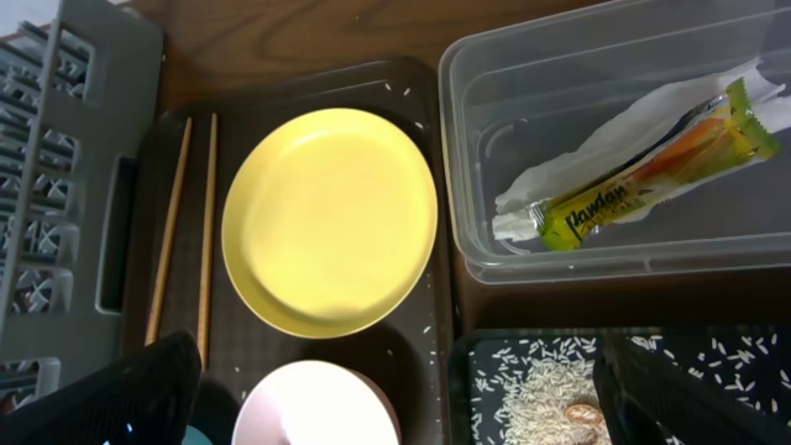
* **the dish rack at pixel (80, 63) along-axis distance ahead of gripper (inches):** 12.4
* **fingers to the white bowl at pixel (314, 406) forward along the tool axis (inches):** 5.7
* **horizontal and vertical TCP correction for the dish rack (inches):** 11.3 to the left; 2.0 up
